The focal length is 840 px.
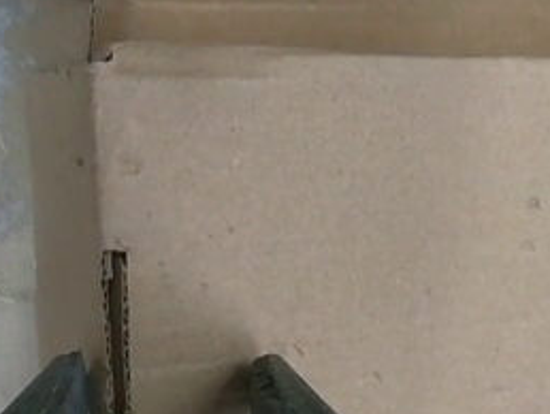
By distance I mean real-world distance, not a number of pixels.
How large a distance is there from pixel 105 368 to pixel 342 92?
0.210 feet

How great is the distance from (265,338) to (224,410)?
0.01 meters

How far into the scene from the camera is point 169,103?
0.458 ft

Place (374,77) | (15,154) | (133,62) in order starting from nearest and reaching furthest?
(133,62) < (374,77) < (15,154)

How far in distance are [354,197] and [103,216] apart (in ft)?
0.16

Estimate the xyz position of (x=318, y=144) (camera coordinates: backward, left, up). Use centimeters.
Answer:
(-15.3, -0.7, 1.1)

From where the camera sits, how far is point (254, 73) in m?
0.15

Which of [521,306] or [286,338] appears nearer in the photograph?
[286,338]

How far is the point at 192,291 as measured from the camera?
14.3 centimetres

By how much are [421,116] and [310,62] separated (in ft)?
0.08

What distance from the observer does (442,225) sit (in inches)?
6.54

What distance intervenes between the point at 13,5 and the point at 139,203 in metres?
0.07

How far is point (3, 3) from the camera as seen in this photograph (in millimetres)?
174

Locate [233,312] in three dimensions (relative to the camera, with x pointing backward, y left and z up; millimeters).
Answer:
(-147, 7, -19)

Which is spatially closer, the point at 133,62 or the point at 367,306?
the point at 133,62

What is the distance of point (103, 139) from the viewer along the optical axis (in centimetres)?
13.5

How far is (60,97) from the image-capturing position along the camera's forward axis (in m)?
0.15

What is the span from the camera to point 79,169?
0.14 meters

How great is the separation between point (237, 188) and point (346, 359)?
3.9 centimetres

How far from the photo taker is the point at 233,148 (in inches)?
5.72

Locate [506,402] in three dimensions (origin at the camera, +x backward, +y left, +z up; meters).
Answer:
(-0.177, -0.048, -0.041)

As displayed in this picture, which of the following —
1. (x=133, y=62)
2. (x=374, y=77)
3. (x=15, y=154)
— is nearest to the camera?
(x=133, y=62)
